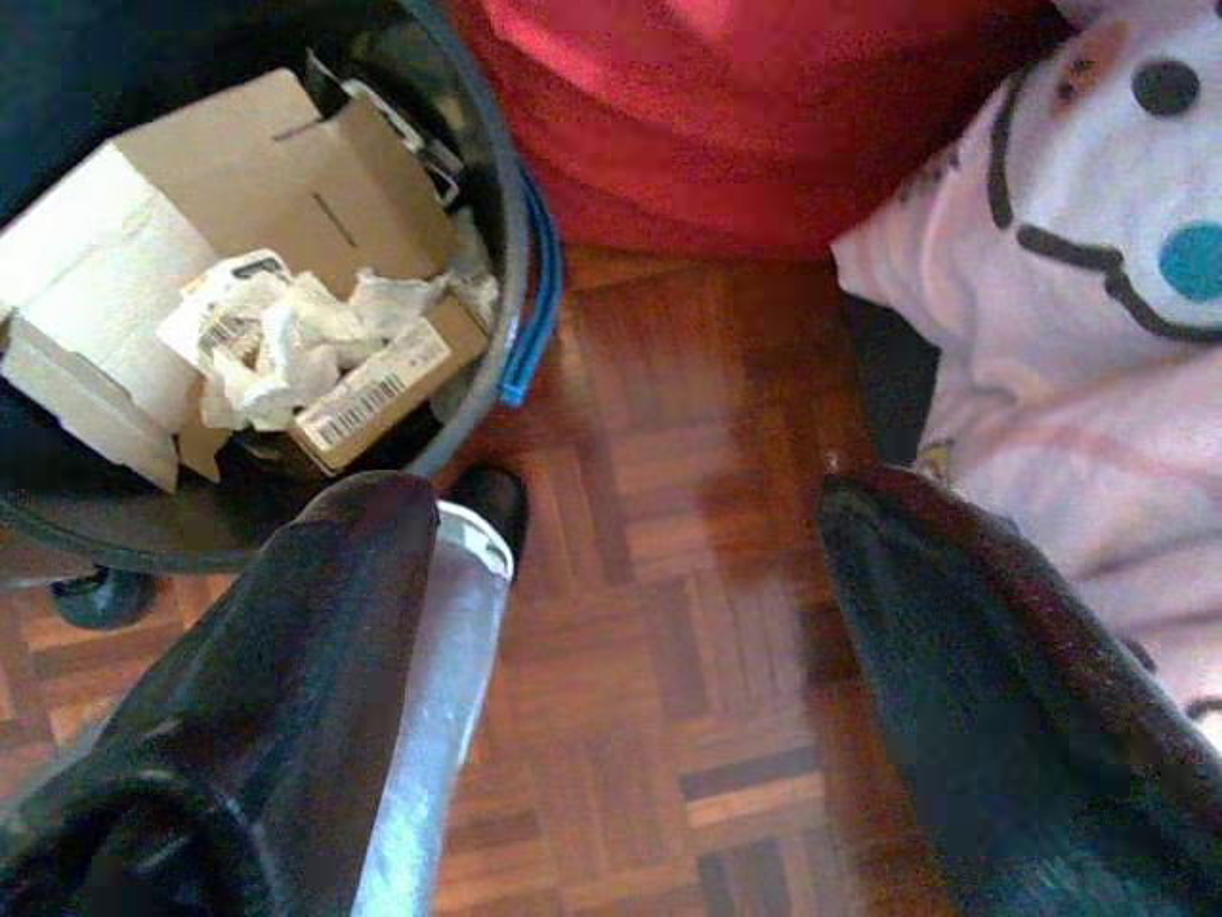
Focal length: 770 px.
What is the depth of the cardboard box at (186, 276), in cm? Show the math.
Real span ≈ 24.1 cm
Edge pixels: (36, 399), (381, 118)
Span in the image = sqrt((381 - 36)^2 + (399 - 118)^2) = 445 px
Distance = focal length * real span / span in the image = 770 * 24.1 / 445 = 41.7 cm
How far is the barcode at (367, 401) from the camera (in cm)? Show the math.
Real span ≈ 5.6 cm
Edge pixels: (323, 438), (398, 376)
Span in the image = sqrt((398 - 323)^2 + (438 - 376)^2) = 97 px
Distance = focal length * real span / span in the image = 770 * 5.6 / 97 = 44.5 cm
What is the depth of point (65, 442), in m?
0.42
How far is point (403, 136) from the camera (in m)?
0.43
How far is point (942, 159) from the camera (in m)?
0.33
